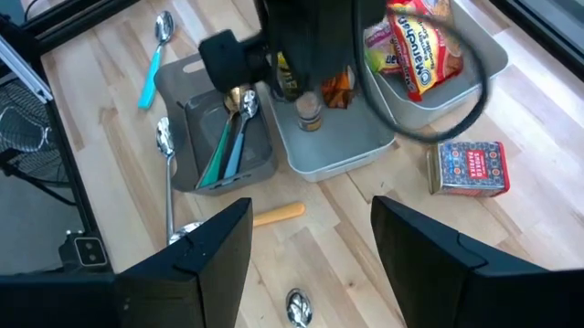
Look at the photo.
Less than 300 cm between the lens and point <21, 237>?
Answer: Yes.
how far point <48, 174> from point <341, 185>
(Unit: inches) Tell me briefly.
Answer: The segment joining point <48, 174> and point <341, 185> has a length of 50.8 in.
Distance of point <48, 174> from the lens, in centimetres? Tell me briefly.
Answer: Looking through the camera, point <48, 174> is about 117.8 cm away.
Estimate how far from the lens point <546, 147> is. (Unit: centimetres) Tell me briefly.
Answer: From where the picture was taken, point <546, 147> is about 40.6 cm away.
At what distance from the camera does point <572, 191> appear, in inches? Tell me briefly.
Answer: The camera is separated from point <572, 191> by 15.2 in.
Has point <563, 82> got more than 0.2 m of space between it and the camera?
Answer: Yes.
